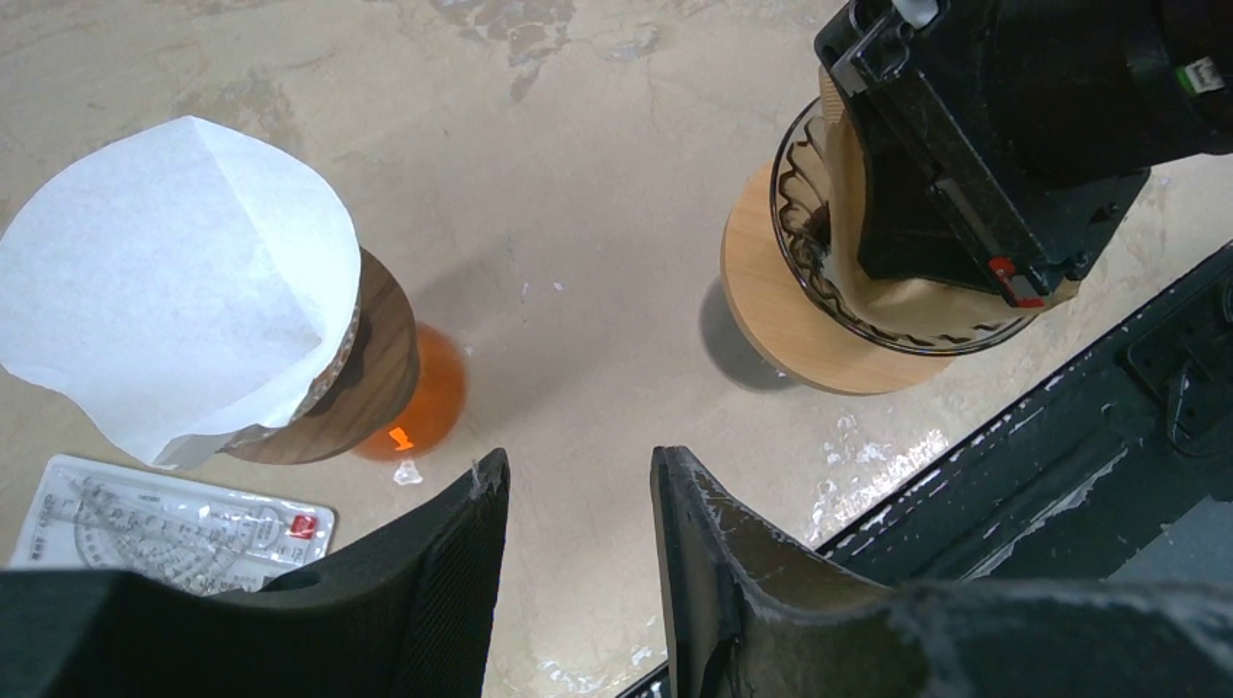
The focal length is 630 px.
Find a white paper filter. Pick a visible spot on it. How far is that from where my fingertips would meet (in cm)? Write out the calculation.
Where the fingertips would meet: pixel (593, 461), depth ≈ 14.8 cm
White paper filter: pixel (175, 291), depth ≈ 21.4 cm
Ahead = object depth - fingertip depth = 21.4 - 14.8 = 6.6 cm
Right of the fingertips ≈ -14.8 cm
Down from the fingertips ≈ -4.7 cm
Straight-line distance = √(ahead² + right² + down²) = √(6.6² + (-14.8)² + (-4.7)²) = 16.9 cm
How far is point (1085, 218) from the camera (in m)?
0.169
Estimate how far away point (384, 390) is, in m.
0.257
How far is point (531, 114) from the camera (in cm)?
43.9
